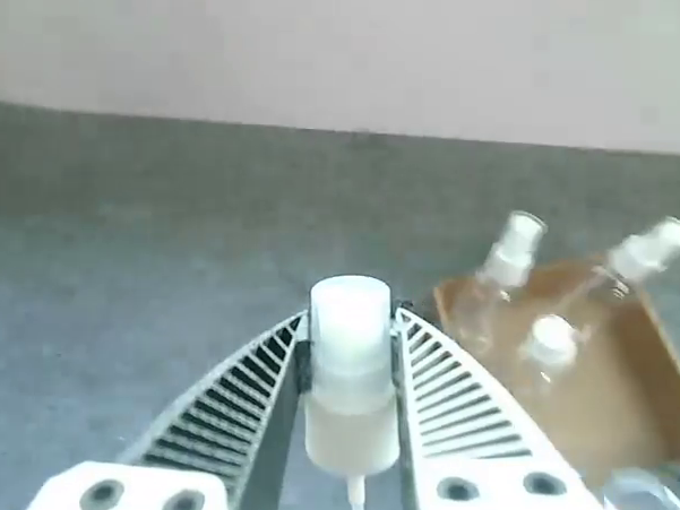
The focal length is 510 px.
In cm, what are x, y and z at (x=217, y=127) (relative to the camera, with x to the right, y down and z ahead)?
(-13.0, -13.6, 54.2)

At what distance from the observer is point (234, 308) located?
1.417 ft

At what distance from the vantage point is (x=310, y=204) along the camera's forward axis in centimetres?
48.7

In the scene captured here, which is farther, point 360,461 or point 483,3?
point 483,3

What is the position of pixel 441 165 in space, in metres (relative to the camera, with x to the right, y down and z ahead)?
(0.101, -0.089, 0.508)

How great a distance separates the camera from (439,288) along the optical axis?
392 millimetres

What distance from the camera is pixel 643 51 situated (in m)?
0.42

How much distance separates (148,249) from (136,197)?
64 millimetres

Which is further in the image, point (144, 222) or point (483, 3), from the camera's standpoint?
point (144, 222)

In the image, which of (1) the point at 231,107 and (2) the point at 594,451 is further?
(1) the point at 231,107

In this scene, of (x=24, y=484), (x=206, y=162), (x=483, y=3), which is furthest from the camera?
(x=206, y=162)

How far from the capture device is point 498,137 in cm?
51.6

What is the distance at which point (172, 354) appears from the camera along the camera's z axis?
412 mm

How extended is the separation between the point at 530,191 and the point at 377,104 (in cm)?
16.9

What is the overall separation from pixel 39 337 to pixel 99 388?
0.245 ft

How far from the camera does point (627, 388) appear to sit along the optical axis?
39.1 centimetres

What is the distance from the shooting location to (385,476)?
362 millimetres

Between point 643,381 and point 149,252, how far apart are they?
0.42 m

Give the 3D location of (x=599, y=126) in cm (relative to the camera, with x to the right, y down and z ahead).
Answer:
(24.6, -12.2, 49.0)

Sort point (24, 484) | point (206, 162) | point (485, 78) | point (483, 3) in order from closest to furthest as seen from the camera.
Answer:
1. point (24, 484)
2. point (483, 3)
3. point (485, 78)
4. point (206, 162)

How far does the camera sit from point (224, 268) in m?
0.45

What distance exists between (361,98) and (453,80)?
0.09m

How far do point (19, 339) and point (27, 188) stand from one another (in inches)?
6.55
